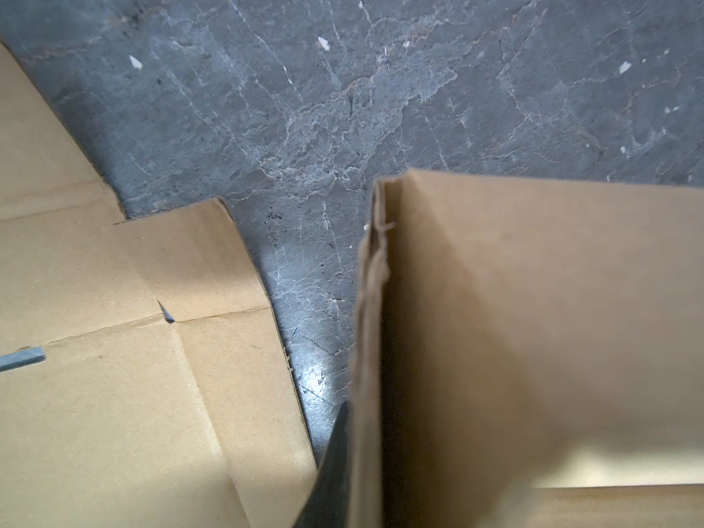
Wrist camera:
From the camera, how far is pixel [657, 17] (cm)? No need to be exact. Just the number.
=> 14
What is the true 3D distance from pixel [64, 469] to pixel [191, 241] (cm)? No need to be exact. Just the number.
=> 13
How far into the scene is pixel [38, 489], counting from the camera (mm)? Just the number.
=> 153
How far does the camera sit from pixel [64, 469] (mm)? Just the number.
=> 152
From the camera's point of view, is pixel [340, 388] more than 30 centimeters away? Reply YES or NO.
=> NO
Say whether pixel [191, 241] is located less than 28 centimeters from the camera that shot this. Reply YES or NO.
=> YES
